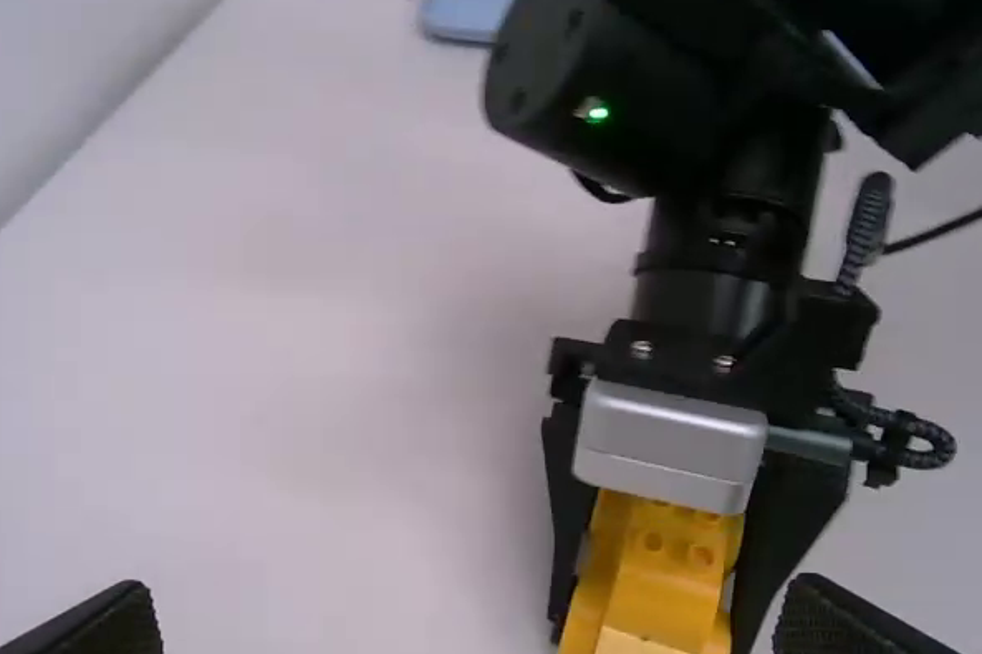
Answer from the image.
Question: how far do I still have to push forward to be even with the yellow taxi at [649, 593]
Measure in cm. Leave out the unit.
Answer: 9.2

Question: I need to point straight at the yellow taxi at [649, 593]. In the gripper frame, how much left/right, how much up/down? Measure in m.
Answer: right 0.061, then down 0.086

